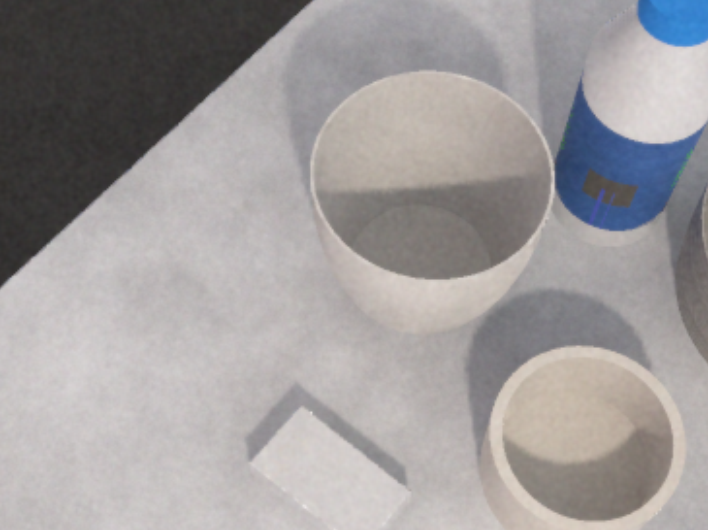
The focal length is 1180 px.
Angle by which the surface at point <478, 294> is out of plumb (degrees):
4
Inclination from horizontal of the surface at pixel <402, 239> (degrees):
0
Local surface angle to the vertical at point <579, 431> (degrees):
90
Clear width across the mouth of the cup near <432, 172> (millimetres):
90
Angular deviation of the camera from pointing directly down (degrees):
27
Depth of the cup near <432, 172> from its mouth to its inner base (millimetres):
79
